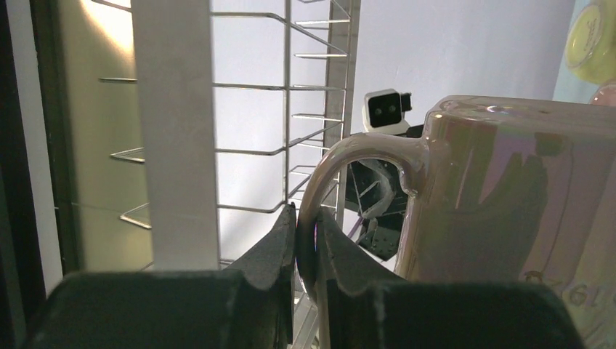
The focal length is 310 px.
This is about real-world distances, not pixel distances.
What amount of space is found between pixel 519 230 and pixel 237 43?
94.6 cm

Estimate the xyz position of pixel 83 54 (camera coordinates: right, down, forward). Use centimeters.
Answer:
(-98.6, -52.2, 134.2)

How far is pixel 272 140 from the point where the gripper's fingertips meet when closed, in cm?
81.4

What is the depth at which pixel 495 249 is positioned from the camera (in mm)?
111

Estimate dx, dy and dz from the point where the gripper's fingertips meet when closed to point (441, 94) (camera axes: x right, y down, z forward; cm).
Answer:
(33.4, -22.0, 64.4)

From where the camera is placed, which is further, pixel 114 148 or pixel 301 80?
pixel 114 148

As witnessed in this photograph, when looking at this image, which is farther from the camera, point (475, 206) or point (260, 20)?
point (260, 20)

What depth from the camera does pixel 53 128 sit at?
141.9 cm

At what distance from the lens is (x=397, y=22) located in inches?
31.21

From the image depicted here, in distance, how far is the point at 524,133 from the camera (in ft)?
0.337

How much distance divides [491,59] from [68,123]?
171.0cm

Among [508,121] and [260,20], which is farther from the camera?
[260,20]

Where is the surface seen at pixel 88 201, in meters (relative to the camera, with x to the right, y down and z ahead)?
(-1.074, 0.130, 1.498)

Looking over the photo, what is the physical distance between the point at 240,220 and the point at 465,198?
3.238 feet

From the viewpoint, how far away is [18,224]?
4.771ft

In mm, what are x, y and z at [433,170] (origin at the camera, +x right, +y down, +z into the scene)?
(47, -2, 120)

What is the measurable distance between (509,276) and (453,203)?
32mm

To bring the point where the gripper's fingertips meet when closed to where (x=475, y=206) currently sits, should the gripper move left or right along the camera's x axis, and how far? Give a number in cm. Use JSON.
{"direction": "right", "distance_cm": 6.1}

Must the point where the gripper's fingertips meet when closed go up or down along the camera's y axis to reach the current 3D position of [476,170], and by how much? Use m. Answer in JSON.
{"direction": "up", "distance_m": 0.018}

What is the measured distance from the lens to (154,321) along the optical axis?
0.031 meters

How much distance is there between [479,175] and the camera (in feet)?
0.363

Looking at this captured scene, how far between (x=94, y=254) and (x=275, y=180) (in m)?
1.196

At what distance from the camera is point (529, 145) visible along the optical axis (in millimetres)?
102

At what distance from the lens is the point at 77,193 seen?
1507mm

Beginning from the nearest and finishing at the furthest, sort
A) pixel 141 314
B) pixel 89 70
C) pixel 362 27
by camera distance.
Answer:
pixel 141 314, pixel 362 27, pixel 89 70

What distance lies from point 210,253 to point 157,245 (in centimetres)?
2.1

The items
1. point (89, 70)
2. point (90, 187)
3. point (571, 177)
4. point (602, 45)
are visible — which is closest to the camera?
point (571, 177)
